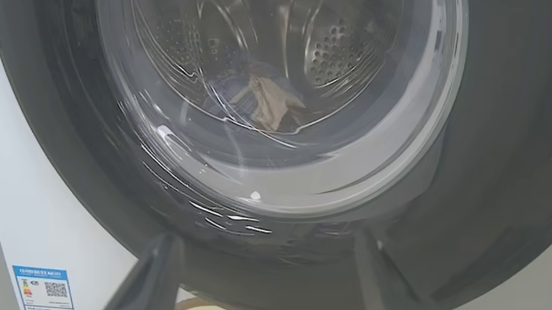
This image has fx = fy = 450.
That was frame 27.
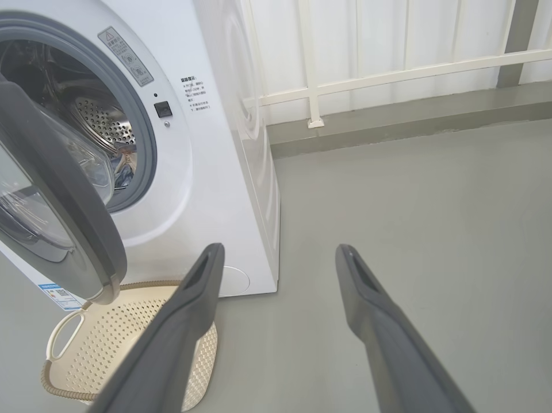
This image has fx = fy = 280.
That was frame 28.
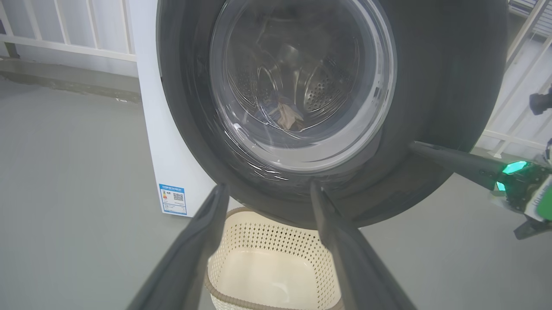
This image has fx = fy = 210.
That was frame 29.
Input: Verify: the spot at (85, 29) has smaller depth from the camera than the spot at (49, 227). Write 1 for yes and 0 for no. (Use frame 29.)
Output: 0
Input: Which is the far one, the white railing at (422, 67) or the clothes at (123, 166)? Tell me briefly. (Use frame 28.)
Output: The white railing, by depth.
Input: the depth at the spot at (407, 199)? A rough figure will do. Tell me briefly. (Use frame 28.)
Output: Approximately 91 cm.
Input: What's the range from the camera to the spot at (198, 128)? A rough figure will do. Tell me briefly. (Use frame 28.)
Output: Estimated at 44 cm.
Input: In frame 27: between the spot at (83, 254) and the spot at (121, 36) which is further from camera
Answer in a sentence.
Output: The spot at (83, 254) is deeper.
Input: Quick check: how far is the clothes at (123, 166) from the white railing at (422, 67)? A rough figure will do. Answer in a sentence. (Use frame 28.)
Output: I'd say 124 cm.
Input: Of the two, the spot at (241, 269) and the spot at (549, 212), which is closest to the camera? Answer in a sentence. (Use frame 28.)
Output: I'd say the spot at (241, 269).
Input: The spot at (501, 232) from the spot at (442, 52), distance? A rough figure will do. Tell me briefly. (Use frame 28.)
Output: roughly 88 cm
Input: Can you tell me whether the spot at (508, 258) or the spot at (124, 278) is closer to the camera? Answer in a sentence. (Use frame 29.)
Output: It looks like the spot at (124, 278) is nearer.
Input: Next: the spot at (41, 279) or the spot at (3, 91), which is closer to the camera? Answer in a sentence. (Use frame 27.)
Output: The spot at (3, 91) sits closer.
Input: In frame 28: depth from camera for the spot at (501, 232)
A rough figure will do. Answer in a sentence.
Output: The spot at (501, 232) sits about 72 cm away.
